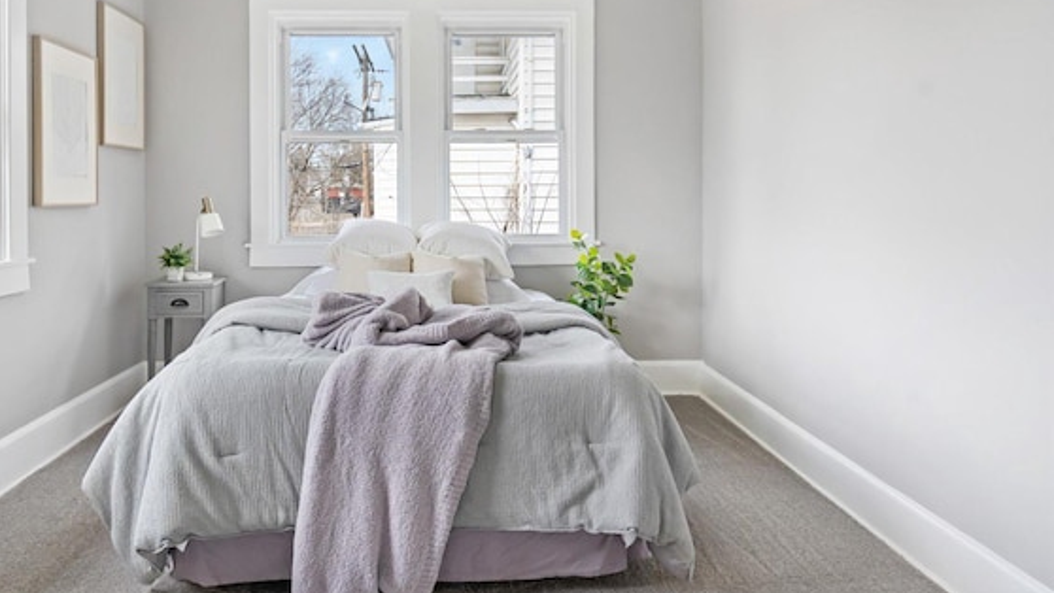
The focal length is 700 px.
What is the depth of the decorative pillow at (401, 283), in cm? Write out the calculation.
Edge pixels: (368, 289), (451, 289)
Physical size ≈ 37.6 cm
Apparent size = 451 - 368 = 83 px
Depth = focal length * physical size / apparent size = 700 * 37.6 / 83 = 317.1 cm
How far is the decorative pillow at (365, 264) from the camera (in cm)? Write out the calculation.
Edge pixels: (335, 264), (412, 267)
Physical size ≈ 37.8 cm
Apparent size = sqrt((412 - 335)^2 + (267 - 264)^2) = 77 px
Depth = focal length * physical size / apparent size = 700 * 37.8 / 77 = 343.6 cm
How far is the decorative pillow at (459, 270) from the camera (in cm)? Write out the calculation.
Edge pixels: (413, 269), (486, 283)
Physical size ≈ 36.7 cm
Apparent size = sqrt((486 - 413)^2 + (283 - 269)^2) = 74 px
Depth = focal length * physical size / apparent size = 700 * 36.7 / 74 = 347.2 cm
